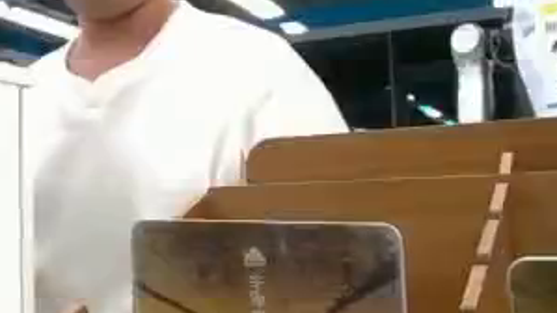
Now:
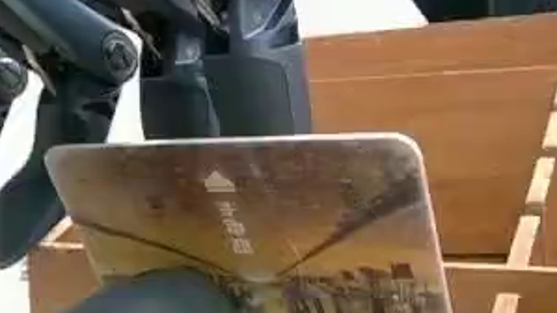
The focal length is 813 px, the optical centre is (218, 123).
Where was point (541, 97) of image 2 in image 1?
[480, 204]
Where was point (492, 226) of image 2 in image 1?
out of view
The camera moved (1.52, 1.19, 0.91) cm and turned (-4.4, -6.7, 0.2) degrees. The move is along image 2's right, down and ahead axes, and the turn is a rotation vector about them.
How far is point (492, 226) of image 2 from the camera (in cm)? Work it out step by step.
Match in image 1: out of view, so can't triangulate
Depth by eye ≈ 23.3 cm
